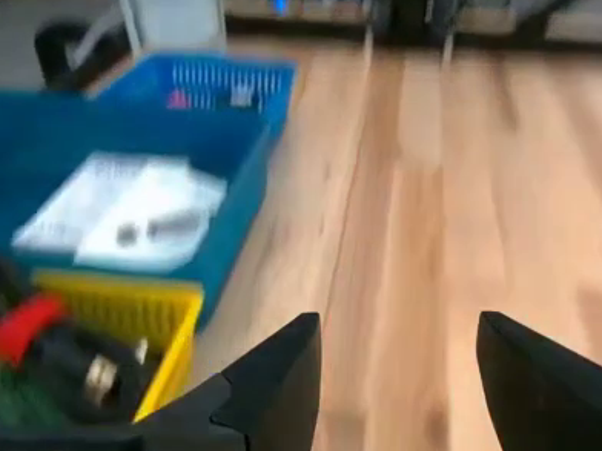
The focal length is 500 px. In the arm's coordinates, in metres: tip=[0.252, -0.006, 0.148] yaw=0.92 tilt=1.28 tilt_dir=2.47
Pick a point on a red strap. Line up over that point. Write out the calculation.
Red strap: at (16, 329)
Spot straight below the gripper: below the image
Error right in the image ≈ -0.158 m
Error up in the image ≈ 0.078 m
Image right, in the arm's axes = (cos(yaw), sin(yaw)) = (cos(0.92), sin(0.92)) = (0.606, 0.796)
Image up, in the arm's axes = (-sin(yaw), cos(yaw)) = (-0.796, 0.606)
Move = error right × image right + error up × image up = -0.158 × (0.606, 0.796) + 0.078 × (-0.796, 0.606) = (-0.158, -0.079) m
New position = tip + move = (0.252, -0.006) + (-0.158, -0.079) = (0.094, -0.085) m
Length of the move = √((-0.158)² + (-0.079)²) = 0.177 m
Lined up before the move (within 0.02 m)? 0.177 ≥ 0.02, so no
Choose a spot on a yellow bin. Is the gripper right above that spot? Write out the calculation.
Yellow bin: at (138, 310)
Spot straight below the gripper: below the image
Error right in the image ≈ -0.120 m
Error up in the image ≈ 0.113 m
Image right, in the arm's axes = (cos(yaw), sin(yaw)) = (cos(0.92), sin(0.92)) = (0.606, 0.796)
Image up, in the arm's axes = (-sin(yaw), cos(yaw)) = (-0.796, 0.606)
Move = error right × image right + error up × image up = -0.120 × (0.606, 0.796) + 0.113 × (-0.796, 0.606) = (-0.163, -0.027) m
New position = tip + move = (0.252, -0.006) + (-0.163, -0.027) = (0.089, -0.033) m
Length of the move = √((-0.163)² + (-0.027)²) = 0.165 m
Lined up (within 0.02 m)? 0.165 ≥ 0.02, so no
